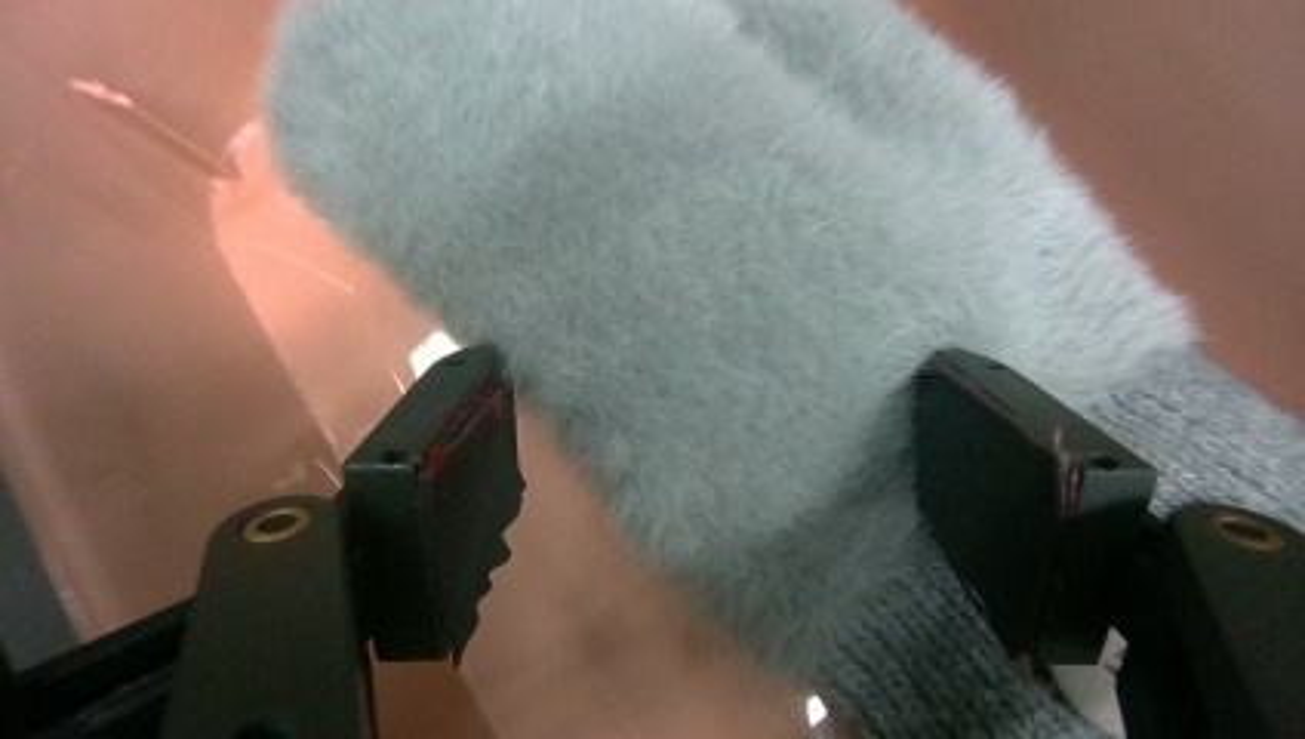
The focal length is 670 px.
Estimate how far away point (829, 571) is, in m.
0.089
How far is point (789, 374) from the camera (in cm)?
8.8
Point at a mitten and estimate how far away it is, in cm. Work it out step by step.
Position in the image: (694, 232)
Edges: (595, 472), (996, 85)
Apparent size = sqrt((996 - 595)^2 + (472 - 85)^2) = 557 px
Real size: about 8.0 cm
Distance = focal length * real size / apparent size = 670 * 8.0 / 557 = 9.6 cm
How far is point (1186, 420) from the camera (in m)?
0.089
